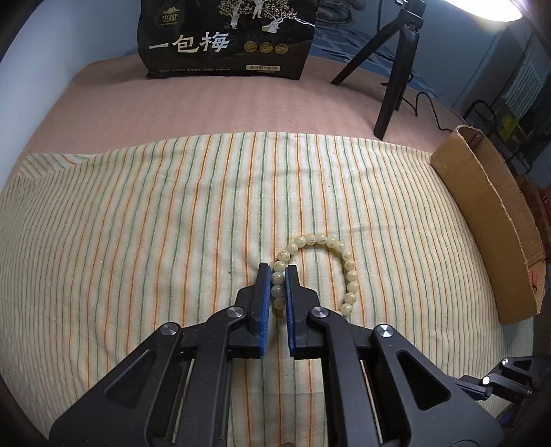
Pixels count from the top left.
The yellow striped cloth at pixel (137, 224) has a depth from the camera of 0.124 metres.
From the look of it, the tripod at pixel (396, 69) is 0.174 metres from the camera.
Along the camera's viewing axis, the black snack bag at pixel (226, 37) is 0.193 metres out.
Seen from the camera, pixel (258, 46) lies further off than pixel (265, 237) by about 0.070 metres.
The depth at pixel (350, 314) is 0.120 metres.
Of pixel (402, 143) and pixel (232, 160), the lower depth value goes to pixel (232, 160).
In camera coordinates, pixel (274, 97) has a depth of 0.223 metres.
